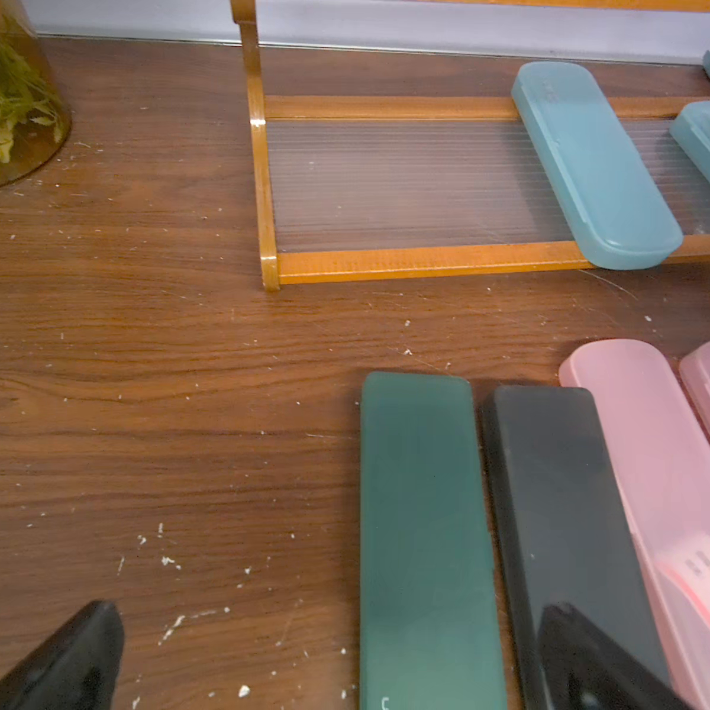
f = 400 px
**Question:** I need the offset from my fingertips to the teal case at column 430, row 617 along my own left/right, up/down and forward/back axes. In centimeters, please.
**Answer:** right by 4.4, then down by 10.0, then forward by 6.7

